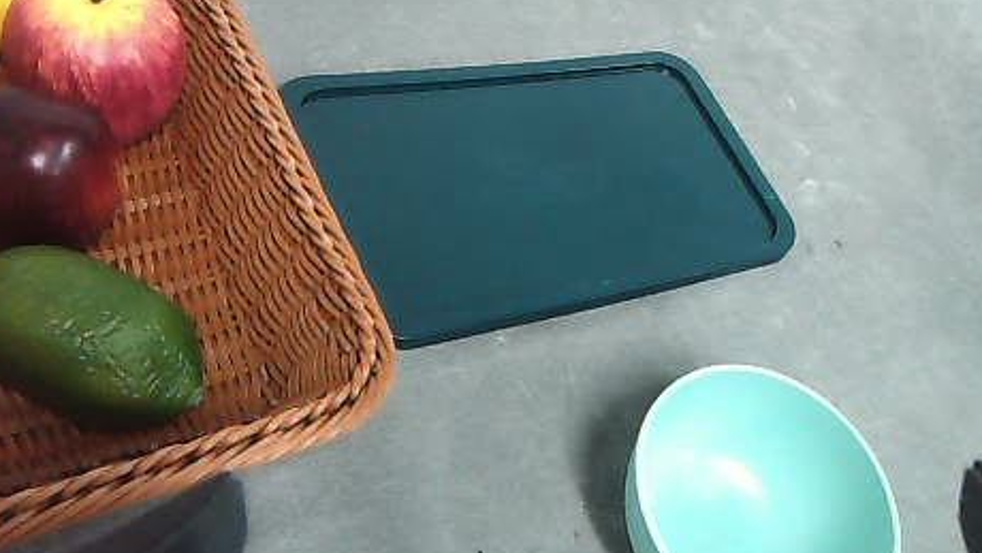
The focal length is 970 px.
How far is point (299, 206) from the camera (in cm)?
38.7
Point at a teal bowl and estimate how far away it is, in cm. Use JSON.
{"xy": [758, 500], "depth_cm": 44.9}
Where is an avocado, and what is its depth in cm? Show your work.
Pixel: (67, 329)
Edge pixels: (51, 409), (120, 272)
Apparent size = sqrt((120 - 51)**2 + (409 - 272)**2) = 153 px
Real size ~ 5.2 cm
Depth = focal length * real size / apparent size = 970 * 5.2 / 153 = 33.0 cm
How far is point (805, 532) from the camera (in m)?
0.435
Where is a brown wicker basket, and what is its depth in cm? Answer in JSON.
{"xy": [229, 227], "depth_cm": 41.4}
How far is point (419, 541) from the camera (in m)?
0.390
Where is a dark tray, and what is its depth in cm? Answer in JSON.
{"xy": [509, 195], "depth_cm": 51.1}
